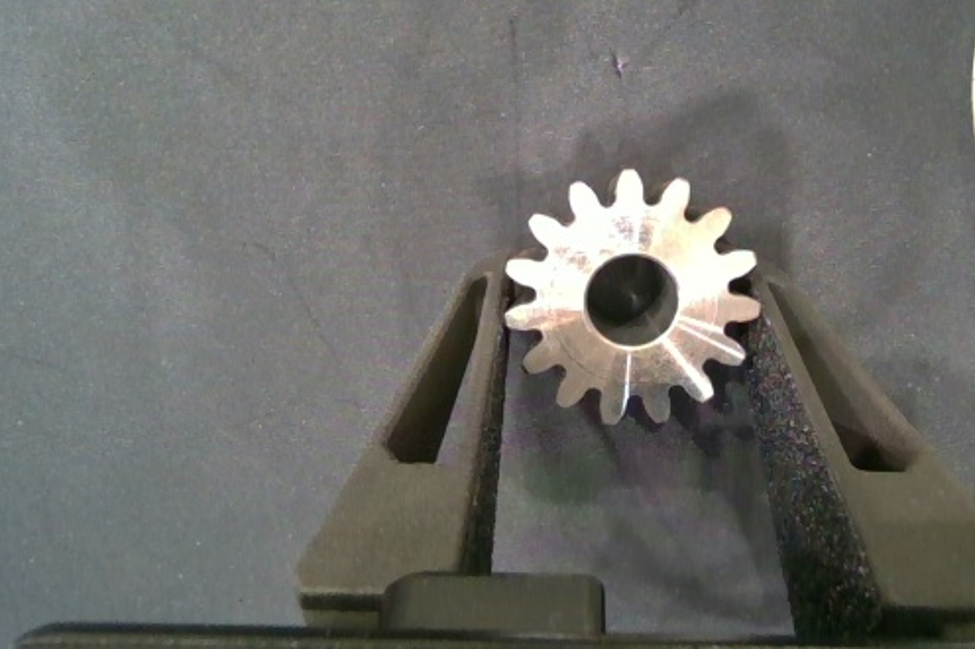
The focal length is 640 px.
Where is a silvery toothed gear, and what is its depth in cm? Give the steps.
Position in the image: (635, 236)
Edge pixels: (626, 170), (635, 396)
Size in the image = sqrt((635 - 626)**2 + (396 - 170)**2) = 226 px
Physical size ~ 4.0 cm
Depth = focal length * physical size / size in the image = 640 * 4.0 / 226 = 11.3 cm
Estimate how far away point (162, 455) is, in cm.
14.2
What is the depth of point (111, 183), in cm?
13.4
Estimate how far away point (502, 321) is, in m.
0.108
